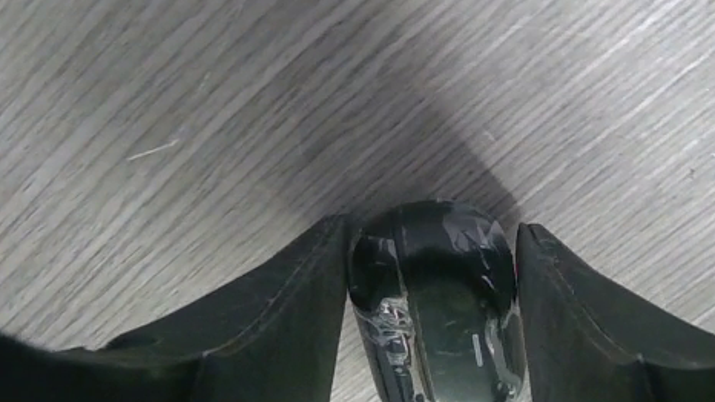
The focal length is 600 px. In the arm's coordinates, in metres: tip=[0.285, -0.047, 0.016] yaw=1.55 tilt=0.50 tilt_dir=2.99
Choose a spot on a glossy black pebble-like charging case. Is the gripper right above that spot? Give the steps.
Glossy black pebble-like charging case: at (442, 312)
Spot straight below the gripper: (429, 237)
Offset right in the picture ≈ 0.002 m
Offset up in the picture ≈ -0.008 m
Picture right, in the arm's axes = (cos(yaw), sin(yaw)) = (cos(1.55), sin(1.55)) = (0.021, 1.000)
Picture up, in the arm's axes = (-sin(yaw), cos(yaw)) = (-1.000, 0.021)
Move = offset right * picture right + offset up * picture up = 0.002 * (0.021, 1.000) + (-0.008) * (-1.000, 0.021) = (0.008, 0.002) m
Goal = tip + move = (0.285, -0.047) + (0.008, 0.002) = (0.293, -0.045) m
Length of the move = sqrt(0.008^2 + 0.002^2) = 0.008 m
Lined up (within 0.02 m)? 0.008 < 0.02, so yes
